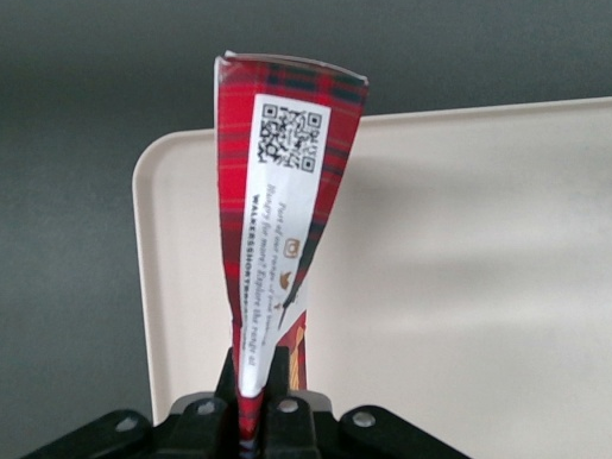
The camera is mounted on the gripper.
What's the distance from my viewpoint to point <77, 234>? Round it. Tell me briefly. The distance between the lens and point <77, 234> is 30 centimeters.
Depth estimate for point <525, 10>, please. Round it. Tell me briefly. Looking through the camera, point <525, 10> is about 32 centimeters away.
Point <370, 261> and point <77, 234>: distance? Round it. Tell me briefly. Taking depth into account, point <370, 261> and point <77, 234> are 20 centimeters apart.
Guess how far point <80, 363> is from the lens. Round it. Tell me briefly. Looking through the camera, point <80, 363> is about 30 centimeters away.
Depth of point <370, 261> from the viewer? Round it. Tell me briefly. Measured from the camera, point <370, 261> is 32 centimeters away.
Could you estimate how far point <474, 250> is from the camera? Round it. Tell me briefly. Point <474, 250> sits 32 centimeters from the camera.
